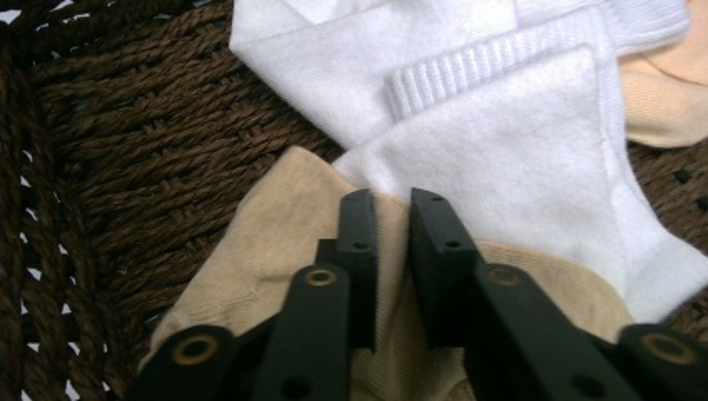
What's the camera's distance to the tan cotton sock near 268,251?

9.1 cm

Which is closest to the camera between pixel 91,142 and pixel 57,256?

pixel 57,256

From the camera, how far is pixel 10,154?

9.7 cm

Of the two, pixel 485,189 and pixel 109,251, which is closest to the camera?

pixel 485,189

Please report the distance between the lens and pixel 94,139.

12.4 cm

